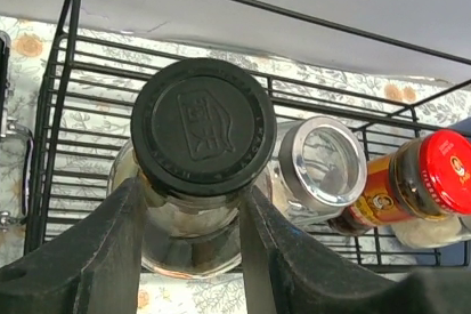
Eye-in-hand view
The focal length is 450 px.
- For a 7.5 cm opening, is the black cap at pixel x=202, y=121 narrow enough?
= yes
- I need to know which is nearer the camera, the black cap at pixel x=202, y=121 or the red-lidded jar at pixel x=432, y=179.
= black cap
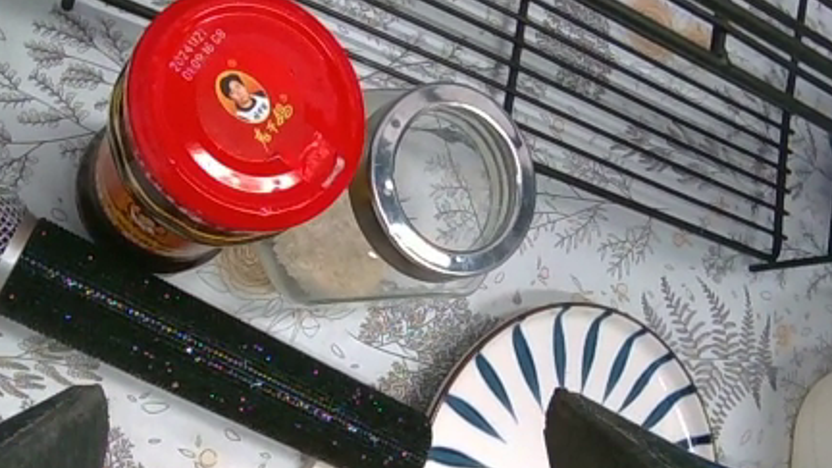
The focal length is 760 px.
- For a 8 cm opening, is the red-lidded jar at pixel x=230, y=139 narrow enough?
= yes
